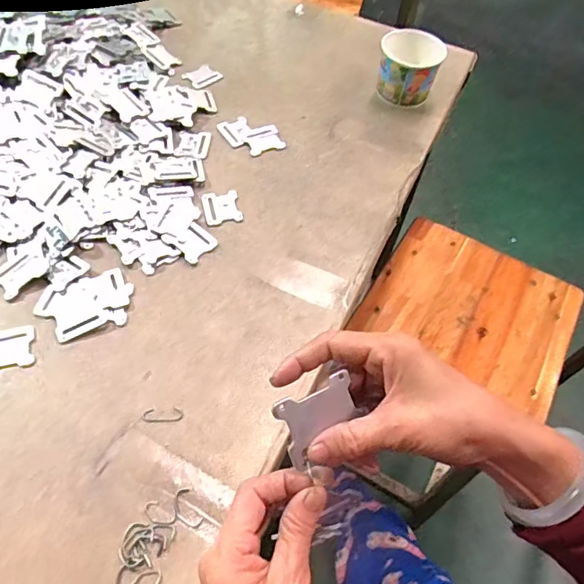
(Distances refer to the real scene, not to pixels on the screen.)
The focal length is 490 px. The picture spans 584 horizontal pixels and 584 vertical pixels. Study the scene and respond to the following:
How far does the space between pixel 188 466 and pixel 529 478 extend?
0.910 ft

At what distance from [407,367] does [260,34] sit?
0.73m

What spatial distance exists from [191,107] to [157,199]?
0.17m

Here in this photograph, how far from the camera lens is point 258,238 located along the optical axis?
1.883 feet

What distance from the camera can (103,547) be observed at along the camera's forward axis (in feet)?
1.28

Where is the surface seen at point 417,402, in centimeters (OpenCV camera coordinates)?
(6.8, 6.0, 26.5)

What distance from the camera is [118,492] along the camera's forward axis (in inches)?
16.31

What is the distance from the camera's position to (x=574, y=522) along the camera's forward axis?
265 millimetres

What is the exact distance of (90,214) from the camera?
56.1 centimetres

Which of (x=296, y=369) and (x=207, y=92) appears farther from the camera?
(x=207, y=92)

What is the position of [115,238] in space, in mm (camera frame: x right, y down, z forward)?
(-202, -61, 555)

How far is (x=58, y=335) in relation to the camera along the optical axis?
49.0 cm

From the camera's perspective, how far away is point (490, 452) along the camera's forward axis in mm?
264

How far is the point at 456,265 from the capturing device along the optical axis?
0.77 metres

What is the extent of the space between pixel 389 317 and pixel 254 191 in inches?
10.99

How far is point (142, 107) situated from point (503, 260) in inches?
23.08

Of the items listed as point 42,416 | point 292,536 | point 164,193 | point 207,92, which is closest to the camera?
point 292,536

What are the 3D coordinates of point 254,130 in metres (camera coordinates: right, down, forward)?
(-0.053, -0.226, 0.679)

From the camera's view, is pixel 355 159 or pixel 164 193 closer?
pixel 164 193

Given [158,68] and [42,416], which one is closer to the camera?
[42,416]

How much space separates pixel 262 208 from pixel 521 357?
16.63 inches

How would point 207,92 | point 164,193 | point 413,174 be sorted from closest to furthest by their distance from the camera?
point 164,193
point 413,174
point 207,92

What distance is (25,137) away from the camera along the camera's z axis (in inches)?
23.18
